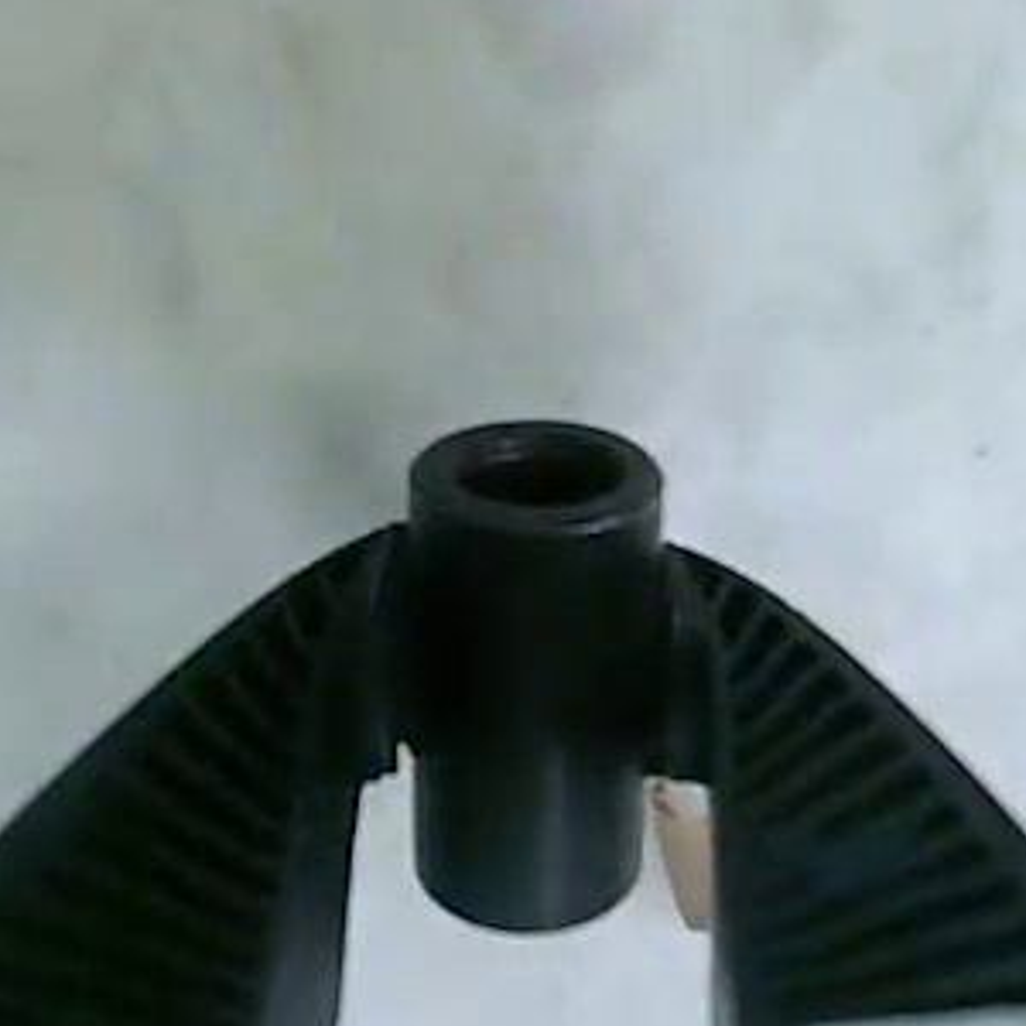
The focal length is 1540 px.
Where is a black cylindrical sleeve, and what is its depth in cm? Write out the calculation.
Position in the image: (528, 719)
Endpoints: (536, 425), (536, 928)
Size in pixels = 928 − 425 = 503 px
Real size ≈ 4.2 cm
Distance from the camera = focal length × real size / size in pixels = 1540 × 4.2 / 503 = 12.9 cm
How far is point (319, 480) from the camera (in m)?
0.150
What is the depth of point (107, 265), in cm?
14.3
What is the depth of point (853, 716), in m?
0.108
